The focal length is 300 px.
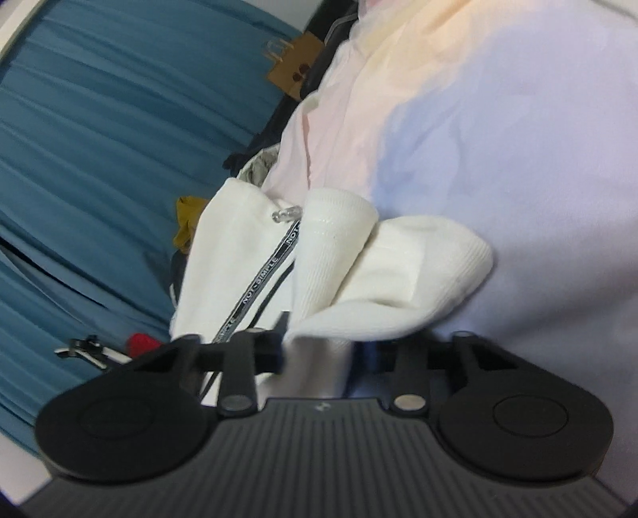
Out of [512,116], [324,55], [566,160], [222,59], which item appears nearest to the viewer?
[566,160]

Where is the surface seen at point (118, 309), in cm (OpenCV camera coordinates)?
(-103.2, 29.2, 119.6)

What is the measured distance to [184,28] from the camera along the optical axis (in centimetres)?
112.0

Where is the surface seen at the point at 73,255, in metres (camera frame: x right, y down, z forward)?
(-1.244, 0.025, 1.074)

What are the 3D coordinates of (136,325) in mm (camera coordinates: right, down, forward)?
(-941, 376, 1227)

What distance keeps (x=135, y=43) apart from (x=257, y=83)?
2.482ft

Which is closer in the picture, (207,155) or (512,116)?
(512,116)

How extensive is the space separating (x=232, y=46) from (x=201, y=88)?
1.016 feet

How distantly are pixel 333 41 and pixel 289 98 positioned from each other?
665 millimetres

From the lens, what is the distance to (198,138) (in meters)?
1.26

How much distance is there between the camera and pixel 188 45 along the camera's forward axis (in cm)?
115.0

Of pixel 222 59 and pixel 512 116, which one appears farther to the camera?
pixel 222 59

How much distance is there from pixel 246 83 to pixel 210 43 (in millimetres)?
333

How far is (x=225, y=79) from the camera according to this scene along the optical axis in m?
1.26

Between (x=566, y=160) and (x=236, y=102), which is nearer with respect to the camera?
(x=566, y=160)

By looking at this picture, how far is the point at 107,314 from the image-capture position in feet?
3.85

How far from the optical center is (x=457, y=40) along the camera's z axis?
16.9cm

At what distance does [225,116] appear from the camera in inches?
51.01

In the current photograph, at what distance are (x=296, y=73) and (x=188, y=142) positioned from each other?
0.60 meters

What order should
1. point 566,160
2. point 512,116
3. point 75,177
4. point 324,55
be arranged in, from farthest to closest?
point 75,177 > point 324,55 > point 512,116 > point 566,160

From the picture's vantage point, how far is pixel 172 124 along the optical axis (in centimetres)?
120.7

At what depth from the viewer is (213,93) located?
4.091 feet

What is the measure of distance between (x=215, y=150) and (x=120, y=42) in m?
0.91
